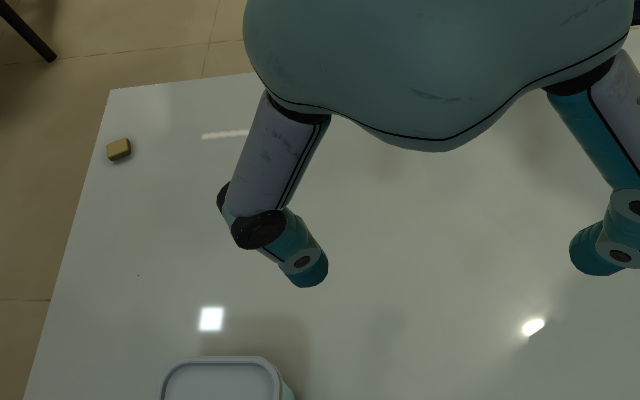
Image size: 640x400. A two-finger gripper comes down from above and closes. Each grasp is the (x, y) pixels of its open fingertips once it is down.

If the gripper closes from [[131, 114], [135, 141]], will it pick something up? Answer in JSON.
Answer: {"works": false, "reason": "slips"}

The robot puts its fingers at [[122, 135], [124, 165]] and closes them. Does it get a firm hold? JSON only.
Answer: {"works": true}

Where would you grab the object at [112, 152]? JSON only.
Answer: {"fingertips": [[119, 136], [122, 165]]}

